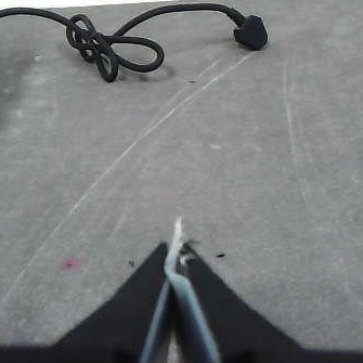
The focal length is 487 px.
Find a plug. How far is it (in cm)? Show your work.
Position in the image: (249, 36)
Edges: (242, 24), (266, 45)
Size in pixels = sqrt((266 - 242)^2 + (45 - 24)^2) = 32 px
True size: about 3.5 cm
Distance from the camera = focal length * true size / size in pixels = 487 * 3.5 / 32 = 53.3 cm
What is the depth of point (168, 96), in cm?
45.9
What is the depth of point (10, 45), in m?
0.586
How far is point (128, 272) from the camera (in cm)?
27.8
